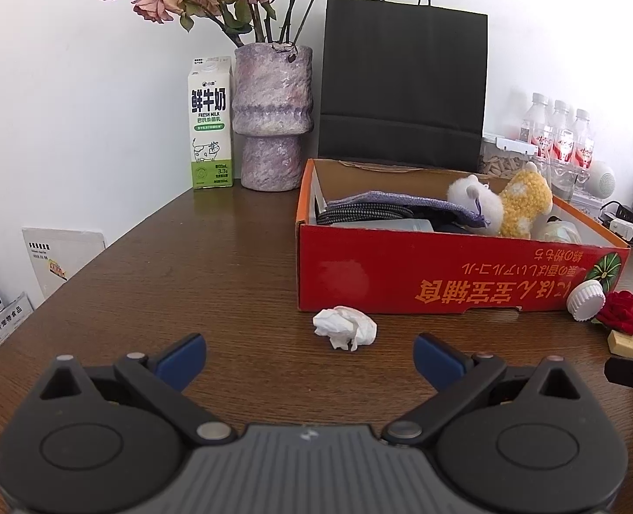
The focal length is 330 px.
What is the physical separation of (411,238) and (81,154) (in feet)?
2.669

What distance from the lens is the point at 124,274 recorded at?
0.917 ft

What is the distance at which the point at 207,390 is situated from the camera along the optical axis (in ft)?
0.567

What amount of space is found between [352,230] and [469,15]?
1.419 ft

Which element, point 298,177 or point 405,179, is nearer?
point 405,179

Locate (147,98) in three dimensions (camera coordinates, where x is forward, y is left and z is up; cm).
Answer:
(56.4, 35.6, 33.6)

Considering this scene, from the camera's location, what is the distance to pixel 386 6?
37.7cm

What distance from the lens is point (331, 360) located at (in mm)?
200

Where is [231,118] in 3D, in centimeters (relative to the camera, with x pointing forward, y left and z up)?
(49.9, 14.2, 23.3)

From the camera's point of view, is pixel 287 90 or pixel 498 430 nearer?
pixel 498 430

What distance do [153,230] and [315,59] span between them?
0.393m

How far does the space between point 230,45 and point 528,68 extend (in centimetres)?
58.2

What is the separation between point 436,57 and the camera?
1.303ft

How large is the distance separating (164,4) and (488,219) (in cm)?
49.5

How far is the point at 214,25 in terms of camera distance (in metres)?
0.490

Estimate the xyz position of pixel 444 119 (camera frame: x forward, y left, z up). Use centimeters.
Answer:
(43.7, -19.5, 20.8)

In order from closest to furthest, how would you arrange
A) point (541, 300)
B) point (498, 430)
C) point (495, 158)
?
point (498, 430) → point (541, 300) → point (495, 158)

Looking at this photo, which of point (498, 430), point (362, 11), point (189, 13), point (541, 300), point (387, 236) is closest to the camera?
point (498, 430)

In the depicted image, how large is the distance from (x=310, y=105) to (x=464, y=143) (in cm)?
25.1

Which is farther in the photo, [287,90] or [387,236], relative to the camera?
[287,90]

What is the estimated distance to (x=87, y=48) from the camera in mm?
505

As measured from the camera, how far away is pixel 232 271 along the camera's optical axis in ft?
0.965

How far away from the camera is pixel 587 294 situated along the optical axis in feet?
0.691
